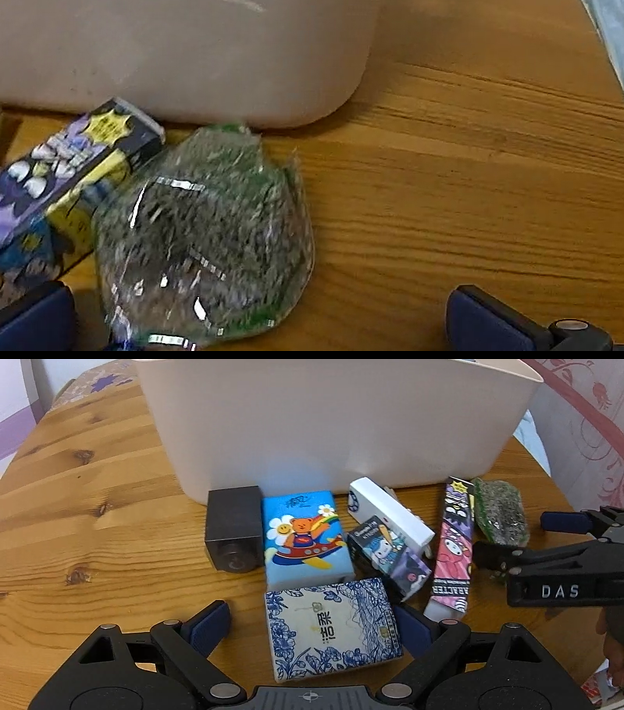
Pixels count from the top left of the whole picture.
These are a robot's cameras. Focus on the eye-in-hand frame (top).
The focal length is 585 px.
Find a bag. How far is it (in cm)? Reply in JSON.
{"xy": [204, 238], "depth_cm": 14.2}
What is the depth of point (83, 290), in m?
0.16
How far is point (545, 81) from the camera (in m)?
0.23
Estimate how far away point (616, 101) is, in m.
0.23
